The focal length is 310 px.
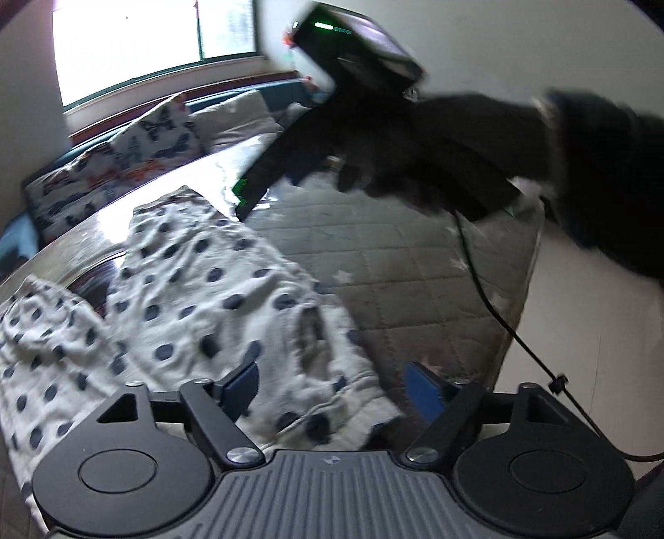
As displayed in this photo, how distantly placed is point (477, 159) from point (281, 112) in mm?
2599

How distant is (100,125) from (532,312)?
3069mm

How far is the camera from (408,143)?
0.612 feet

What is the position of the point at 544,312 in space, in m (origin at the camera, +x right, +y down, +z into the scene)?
(1.044, 0.109, 1.273)

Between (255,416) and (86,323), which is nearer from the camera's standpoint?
(255,416)

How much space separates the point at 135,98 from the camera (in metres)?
1.973

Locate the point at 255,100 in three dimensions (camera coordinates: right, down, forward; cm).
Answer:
(-60.5, -147.2, 201.7)

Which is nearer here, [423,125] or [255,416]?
[423,125]

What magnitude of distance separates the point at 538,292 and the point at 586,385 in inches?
22.89

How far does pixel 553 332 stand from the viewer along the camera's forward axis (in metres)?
1.186

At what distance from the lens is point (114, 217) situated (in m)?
0.492

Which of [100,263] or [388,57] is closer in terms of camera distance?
[388,57]

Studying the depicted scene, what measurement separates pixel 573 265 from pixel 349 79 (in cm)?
205.0

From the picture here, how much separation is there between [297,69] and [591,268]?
3.230 meters

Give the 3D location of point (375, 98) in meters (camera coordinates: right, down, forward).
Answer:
(0.027, -0.121, 0.167)

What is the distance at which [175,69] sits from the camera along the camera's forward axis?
2155mm

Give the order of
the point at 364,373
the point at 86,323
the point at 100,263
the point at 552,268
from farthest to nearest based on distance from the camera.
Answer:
the point at 552,268 → the point at 100,263 → the point at 86,323 → the point at 364,373

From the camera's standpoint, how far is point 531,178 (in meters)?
0.185

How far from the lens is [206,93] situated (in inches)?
83.80

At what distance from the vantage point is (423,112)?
17.1 centimetres

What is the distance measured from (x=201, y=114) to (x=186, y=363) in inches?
86.28

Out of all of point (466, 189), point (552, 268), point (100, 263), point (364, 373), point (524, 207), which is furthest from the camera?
point (552, 268)

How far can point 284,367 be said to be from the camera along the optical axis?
0.810 feet
